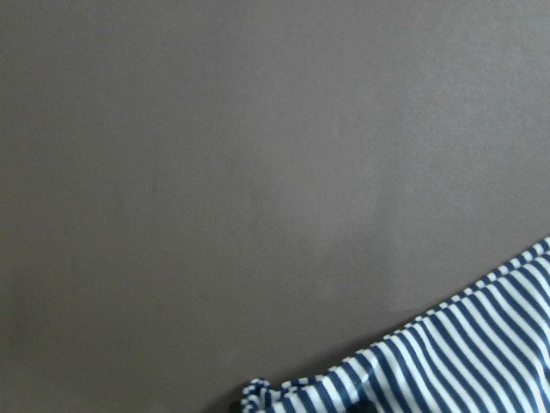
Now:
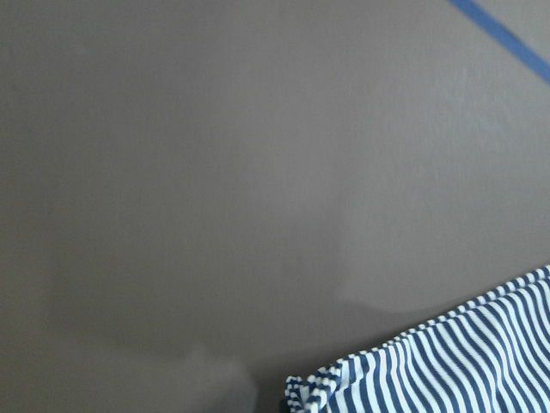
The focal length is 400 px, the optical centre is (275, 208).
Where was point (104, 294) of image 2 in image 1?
[139, 141]
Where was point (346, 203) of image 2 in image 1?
[411, 57]
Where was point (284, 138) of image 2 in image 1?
out of view
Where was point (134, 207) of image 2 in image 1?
[172, 46]
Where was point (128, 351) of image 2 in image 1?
[166, 205]
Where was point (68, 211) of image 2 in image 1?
[99, 46]
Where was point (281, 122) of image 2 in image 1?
out of view
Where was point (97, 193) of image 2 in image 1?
[131, 27]
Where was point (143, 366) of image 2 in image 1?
[183, 223]
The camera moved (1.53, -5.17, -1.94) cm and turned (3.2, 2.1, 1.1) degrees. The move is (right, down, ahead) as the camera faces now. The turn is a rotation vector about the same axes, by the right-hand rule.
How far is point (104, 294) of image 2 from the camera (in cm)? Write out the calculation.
In image 1: (139, 141)
Lens distortion: small
Corrected for the turn = (139, 141) rotated by (-3.2, -2.1, -1.1) degrees = (122, 166)
Disparity in y = 166 - 294 = -128 px
Pixels from centre = 166 - 208 = -42 px
Depth = (focal length · move down - pixels from centre · move ahead) / disparity = (400 · (-5.17) - (-42) · (-1.94)) / (-128) = (-2068 - 81.48) / (-128) = -2149.48 / (-128) = 16.8 cm
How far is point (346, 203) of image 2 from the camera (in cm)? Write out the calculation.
In image 1: (411, 57)
Lens distortion: small
Corrected for the turn = (411, 57) rotated by (-3.2, -2.1, -1.1) degrees = (390, 81)
Disparity in y = 81 - 203 = -122 px
Pixels from centre = 81 - 208 = -127 px
Depth = (focal length · move down - pixels from centre · move ahead) / disparity = (400 · (-5.17) - (-127) · (-1.94)) / (-122) = (-2068 - 246.38) / (-122) = -2314.38 / (-122) = 19.0 cm
